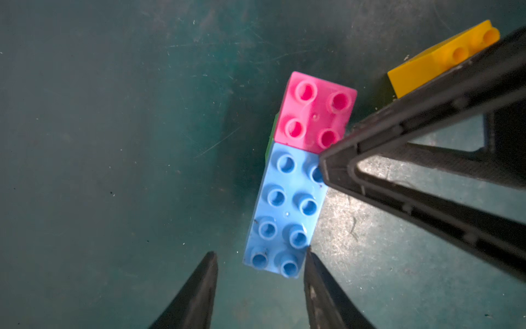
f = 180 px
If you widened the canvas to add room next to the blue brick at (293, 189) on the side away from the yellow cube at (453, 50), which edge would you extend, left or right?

left

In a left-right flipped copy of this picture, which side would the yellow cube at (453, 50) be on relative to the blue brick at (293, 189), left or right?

left

